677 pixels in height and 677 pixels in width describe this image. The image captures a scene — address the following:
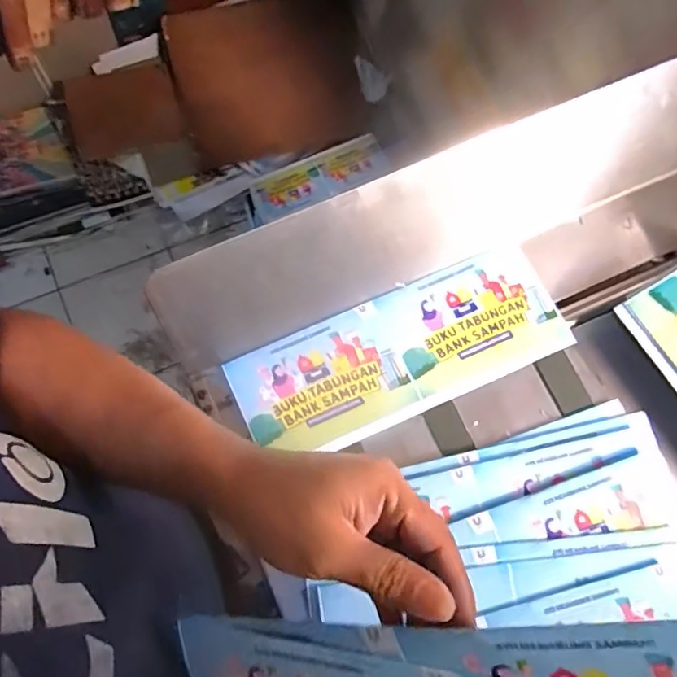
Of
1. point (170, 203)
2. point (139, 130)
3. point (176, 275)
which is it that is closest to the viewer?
point (176, 275)

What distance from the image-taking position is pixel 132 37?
1.440 m

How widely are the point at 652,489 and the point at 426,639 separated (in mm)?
312

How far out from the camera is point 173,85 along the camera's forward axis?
1.551 m

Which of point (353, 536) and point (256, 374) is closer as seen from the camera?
point (353, 536)

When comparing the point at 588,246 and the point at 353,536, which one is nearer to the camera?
the point at 353,536

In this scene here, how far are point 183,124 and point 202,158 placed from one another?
110mm

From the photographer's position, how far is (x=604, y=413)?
1.705 feet

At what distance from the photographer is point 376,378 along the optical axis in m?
0.516

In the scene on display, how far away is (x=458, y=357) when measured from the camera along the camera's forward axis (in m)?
0.529

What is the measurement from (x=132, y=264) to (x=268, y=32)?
71.6 centimetres

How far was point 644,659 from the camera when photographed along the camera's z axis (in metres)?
0.231

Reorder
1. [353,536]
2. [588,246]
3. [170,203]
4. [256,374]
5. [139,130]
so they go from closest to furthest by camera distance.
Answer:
[353,536], [256,374], [588,246], [170,203], [139,130]

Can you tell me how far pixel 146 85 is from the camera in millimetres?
1532

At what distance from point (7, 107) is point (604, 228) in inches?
60.28

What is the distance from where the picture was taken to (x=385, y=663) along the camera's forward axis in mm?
269

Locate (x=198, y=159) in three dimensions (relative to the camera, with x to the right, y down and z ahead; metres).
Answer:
(-0.428, -0.538, 1.699)

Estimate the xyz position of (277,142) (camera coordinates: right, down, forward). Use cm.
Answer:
(-19.0, -58.5, 172.2)

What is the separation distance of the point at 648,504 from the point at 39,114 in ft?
5.458

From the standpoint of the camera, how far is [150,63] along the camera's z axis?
148.7cm

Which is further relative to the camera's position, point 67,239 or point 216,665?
point 67,239

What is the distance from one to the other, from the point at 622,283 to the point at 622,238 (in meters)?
0.047

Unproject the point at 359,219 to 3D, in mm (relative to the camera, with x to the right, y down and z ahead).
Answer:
(16, -102, 495)
